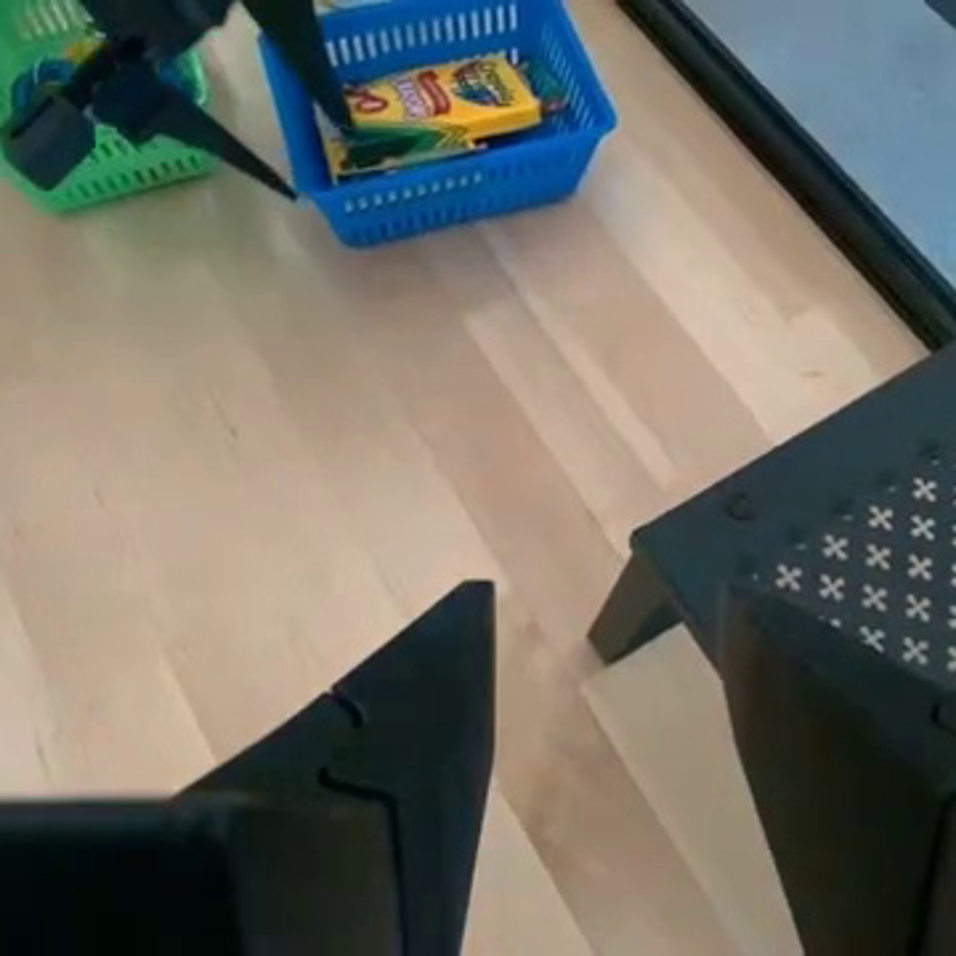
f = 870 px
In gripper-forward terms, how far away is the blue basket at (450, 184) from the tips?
I'd say 341 mm.
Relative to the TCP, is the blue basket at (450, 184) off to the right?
No.
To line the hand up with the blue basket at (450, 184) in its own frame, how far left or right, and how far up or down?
Move 54 mm left and 39 mm up.
